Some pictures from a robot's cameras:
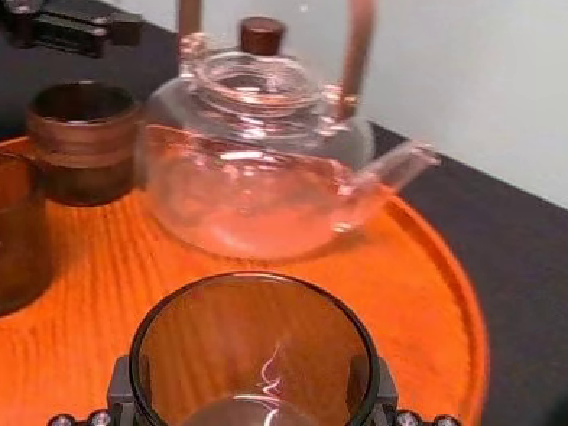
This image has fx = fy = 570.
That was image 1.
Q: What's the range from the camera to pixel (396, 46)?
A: around 50.2 cm
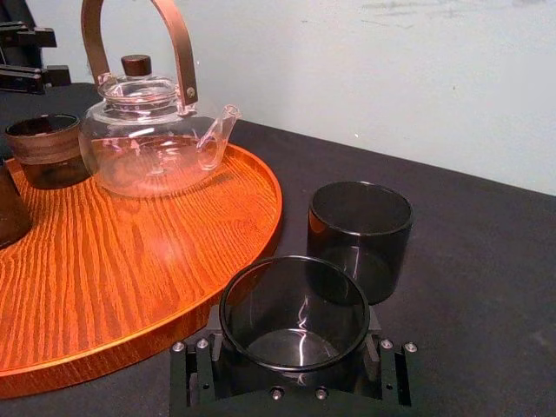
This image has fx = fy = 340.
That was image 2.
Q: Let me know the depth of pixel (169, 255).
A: around 26.5 cm
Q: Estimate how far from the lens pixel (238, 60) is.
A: around 51.1 cm
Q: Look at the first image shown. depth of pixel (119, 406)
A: around 15.6 cm
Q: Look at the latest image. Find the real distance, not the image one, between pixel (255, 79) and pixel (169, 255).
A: around 33.9 cm
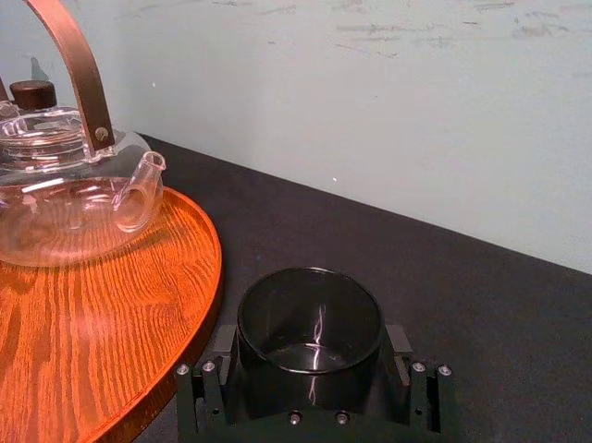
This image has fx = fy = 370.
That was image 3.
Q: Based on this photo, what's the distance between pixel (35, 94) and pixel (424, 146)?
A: around 30.9 cm
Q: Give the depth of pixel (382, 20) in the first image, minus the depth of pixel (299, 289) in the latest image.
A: 31.0 cm
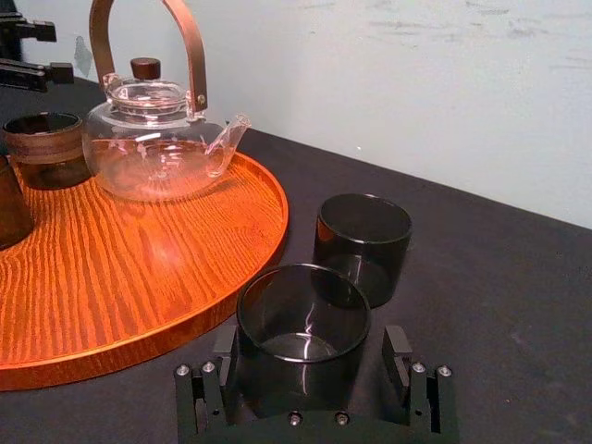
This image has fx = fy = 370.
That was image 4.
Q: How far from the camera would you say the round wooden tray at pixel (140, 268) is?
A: around 27.7 cm
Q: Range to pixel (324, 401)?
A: around 18.0 cm
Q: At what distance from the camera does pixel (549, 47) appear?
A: around 33.6 cm
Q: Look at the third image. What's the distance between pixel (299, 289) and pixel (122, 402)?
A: around 10.7 cm
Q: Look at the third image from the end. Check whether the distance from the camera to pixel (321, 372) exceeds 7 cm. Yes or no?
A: yes
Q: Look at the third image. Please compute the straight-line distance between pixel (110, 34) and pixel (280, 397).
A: around 55.6 cm
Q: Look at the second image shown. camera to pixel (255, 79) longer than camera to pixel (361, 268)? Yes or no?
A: yes
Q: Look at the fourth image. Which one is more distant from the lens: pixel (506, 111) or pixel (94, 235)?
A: pixel (506, 111)
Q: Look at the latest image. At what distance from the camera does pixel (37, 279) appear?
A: around 26.1 cm
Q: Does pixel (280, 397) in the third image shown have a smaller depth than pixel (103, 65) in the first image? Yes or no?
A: yes
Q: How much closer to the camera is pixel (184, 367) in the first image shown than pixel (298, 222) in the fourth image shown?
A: 16.1 cm
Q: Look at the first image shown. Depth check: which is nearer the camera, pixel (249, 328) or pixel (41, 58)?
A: pixel (249, 328)
